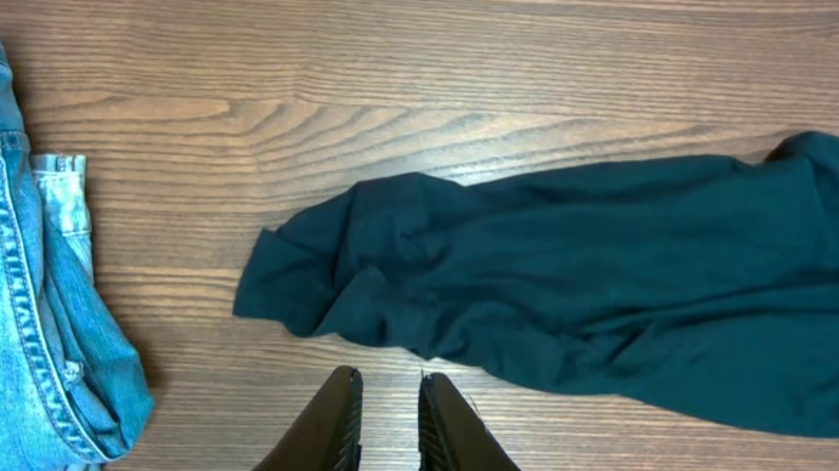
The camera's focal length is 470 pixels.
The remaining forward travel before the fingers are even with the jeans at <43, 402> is 0.108 m.
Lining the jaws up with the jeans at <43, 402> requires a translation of 0.186 m to the left and 0.121 m down.
